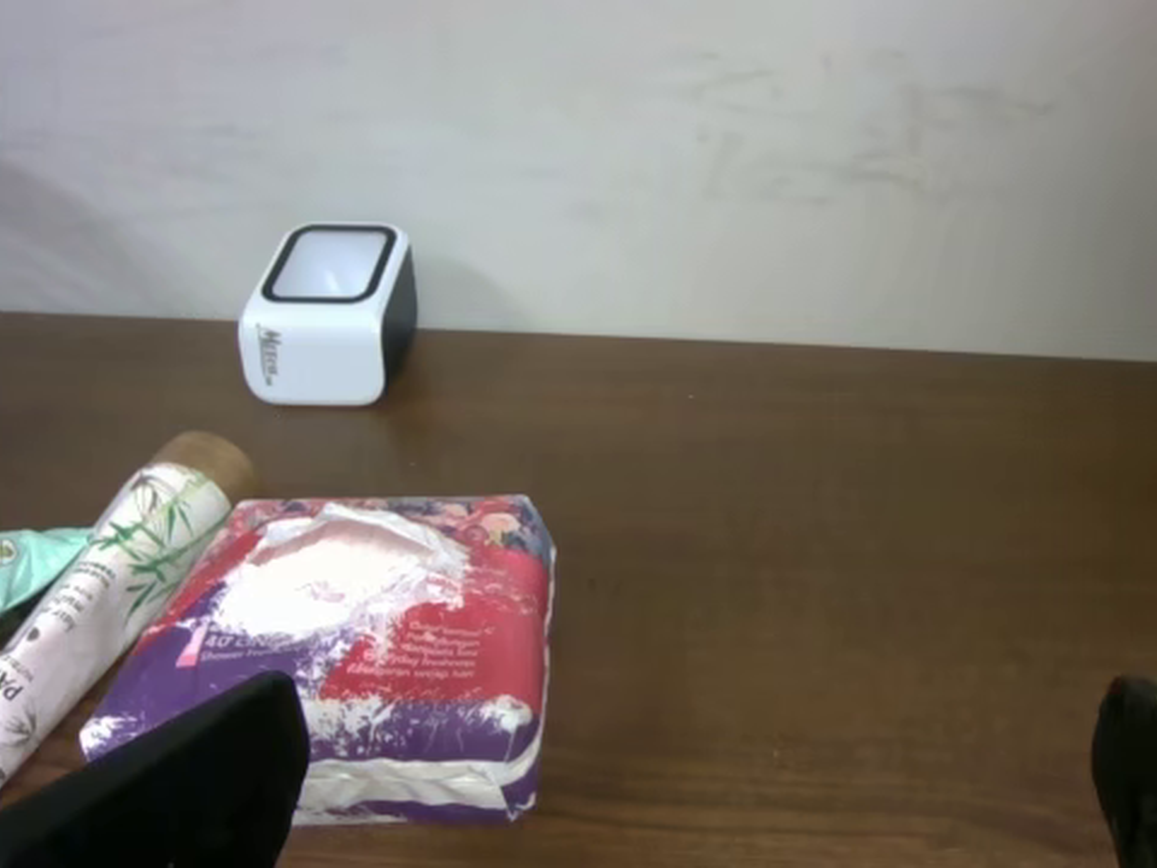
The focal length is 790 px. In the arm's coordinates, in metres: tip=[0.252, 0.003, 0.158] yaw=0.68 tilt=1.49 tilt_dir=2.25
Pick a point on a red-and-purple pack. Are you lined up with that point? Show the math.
Red-and-purple pack: at (360, 640)
Where the gripper would land if lowered straight down: below the picture
Error right in the picture ~ -0.104 m
Error up in the picture ~ 0.120 m
Picture right, in the arm's axes = (cos(yaw), sin(yaw)) = (cos(0.68), sin(0.68)) = (0.778, 0.629)
Picture up, in the arm's axes = (-sin(yaw), cos(yaw)) = (-0.629, 0.778)
Move = error right * picture right + error up * picture up = -0.104 * (0.778, 0.629) + 0.120 * (-0.629, 0.778) = (-0.156, 0.028) m
New position = tip + move = (0.252, 0.003) + (-0.156, 0.028) = (0.096, 0.031) m
Length of the move = sqrt((-0.156)**2 + 0.028**2) = 0.158 m
Lined up (within 0.02 m)? 0.158 >= 0.02, so no
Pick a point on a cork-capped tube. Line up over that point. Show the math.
Cork-capped tube: at (121, 567)
Where the gripper would land if lowered straight down: below the picture
Error right in the picture ~ -0.223 m
Error up in the picture ~ 0.174 m
Picture right, in the arm's axes = (cos(yaw), sin(yaw)) = (cos(0.68), sin(0.68)) = (0.778, 0.629)
Picture up, in the arm's axes = (-sin(yaw), cos(yaw)) = (-0.629, 0.778)
Move = error right * picture right + error up * picture up = -0.223 * (0.778, 0.629) + 0.174 * (-0.629, 0.778) = (-0.283, -0.005) m
New position = tip + move = (0.252, 0.003) + (-0.283, -0.005) = (-0.031, -0.002) m
Length of the move = sqrt((-0.283)**2 + (-0.005)**2) = 0.283 m
Lined up already (within 0.02 m)? 0.283 >= 0.02, so no
